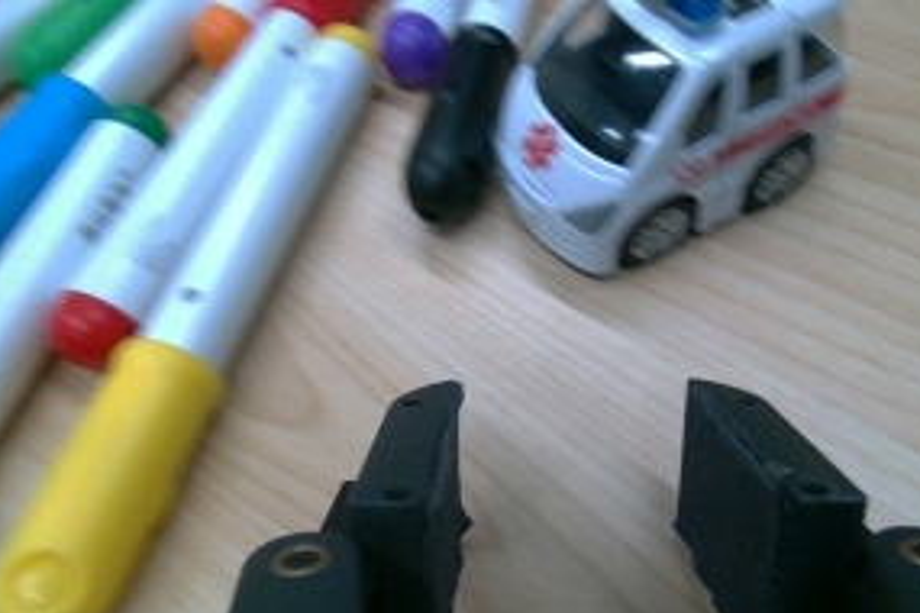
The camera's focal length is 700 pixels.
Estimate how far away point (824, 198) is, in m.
0.142
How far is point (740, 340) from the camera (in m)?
0.128
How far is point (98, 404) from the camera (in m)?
0.111
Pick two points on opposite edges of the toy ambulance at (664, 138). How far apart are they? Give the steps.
Physical size ≈ 6.3 cm
Edges: (495, 138), (828, 138)
Size in pixels = 828 - 495 = 333 px
